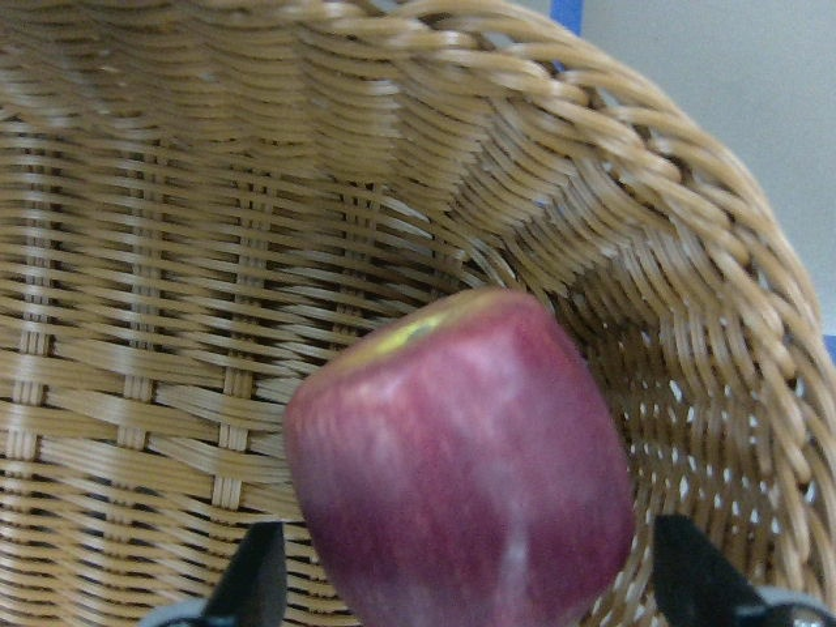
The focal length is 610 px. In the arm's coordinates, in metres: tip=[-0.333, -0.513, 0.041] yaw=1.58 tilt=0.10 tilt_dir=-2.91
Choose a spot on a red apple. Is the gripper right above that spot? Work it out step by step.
Red apple: at (457, 460)
Spot straight below the gripper: (465, 532)
Error right in the image ~ -0.003 m
Error up in the image ~ 0.028 m
Image right, in the arm's axes = (cos(yaw), sin(yaw)) = (cos(1.58), sin(1.58)) = (-0.009, 1.000)
Image up, in the arm's axes = (-sin(yaw), cos(yaw)) = (-1.000, -0.009)
Move = error right * image right + error up * image up = -0.003 * (-0.009, 1.000) + 0.028 * (-1.000, -0.009) = (-0.028, -0.003) m
Goal = tip + move = (-0.333, -0.513) + (-0.028, -0.003) = (-0.361, -0.516) m
Distance to move = sqrt((-0.028)**2 + (-0.003)**2) = 0.028 m
Lined up (within 0.02 m)? 0.028 >= 0.02, so no
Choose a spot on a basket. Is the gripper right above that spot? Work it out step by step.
Basket: at (242, 183)
Spot straight below the gripper: (465, 532)
Error right in the image ~ -0.064 m
Error up in the image ~ 0.098 m
Image right, in the arm's axes = (cos(yaw), sin(yaw)) = (cos(1.58), sin(1.58)) = (-0.009, 1.000)
Image up, in the arm's axes = (-sin(yaw), cos(yaw)) = (-1.000, -0.009)
Move = error right * image right + error up * image up = -0.064 * (-0.009, 1.000) + 0.098 * (-1.000, -0.009) = (-0.097, -0.065) m
Goal = tip + move = (-0.333, -0.513) + (-0.097, -0.065) = (-0.430, -0.578) m
Distance to move = sqrt((-0.097)**2 + (-0.065)**2) = 0.117 m
Lined up (within 0.02 m)? 0.117 >= 0.02, so no
